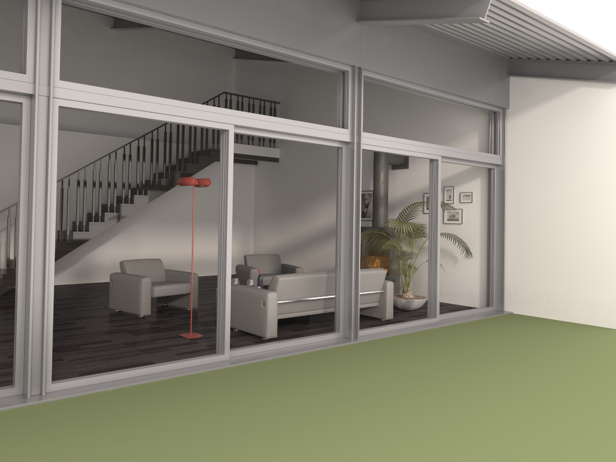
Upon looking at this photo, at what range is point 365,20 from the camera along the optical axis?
19.2 feet

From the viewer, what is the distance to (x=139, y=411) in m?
3.67

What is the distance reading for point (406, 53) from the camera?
257 inches

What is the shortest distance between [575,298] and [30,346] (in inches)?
260

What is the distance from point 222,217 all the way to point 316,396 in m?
1.88

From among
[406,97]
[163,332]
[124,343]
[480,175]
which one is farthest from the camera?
[406,97]

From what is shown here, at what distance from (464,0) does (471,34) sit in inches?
80.0

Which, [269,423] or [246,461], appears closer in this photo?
[246,461]

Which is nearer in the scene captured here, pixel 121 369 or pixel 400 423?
pixel 400 423

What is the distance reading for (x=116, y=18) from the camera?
11886mm

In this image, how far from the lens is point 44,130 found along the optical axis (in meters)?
3.95

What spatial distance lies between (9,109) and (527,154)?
971 centimetres

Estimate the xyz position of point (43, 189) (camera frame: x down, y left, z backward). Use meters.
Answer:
(-0.16, 1.96, -3.94)

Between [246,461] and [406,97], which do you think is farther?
[406,97]

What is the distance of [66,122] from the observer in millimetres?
11372

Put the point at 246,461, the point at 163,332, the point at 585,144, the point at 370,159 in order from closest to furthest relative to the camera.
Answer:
1. the point at 246,461
2. the point at 163,332
3. the point at 585,144
4. the point at 370,159

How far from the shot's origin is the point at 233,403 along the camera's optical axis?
3.85 m

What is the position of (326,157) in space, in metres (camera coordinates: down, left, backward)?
(-1.11, -0.39, -11.24)

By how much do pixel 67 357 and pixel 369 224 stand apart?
635 centimetres

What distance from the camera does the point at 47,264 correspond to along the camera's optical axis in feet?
12.8

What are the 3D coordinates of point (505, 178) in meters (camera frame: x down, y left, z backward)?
(-0.47, -2.96, -8.00)

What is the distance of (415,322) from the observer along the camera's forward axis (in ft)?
22.0

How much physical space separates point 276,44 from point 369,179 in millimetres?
5297
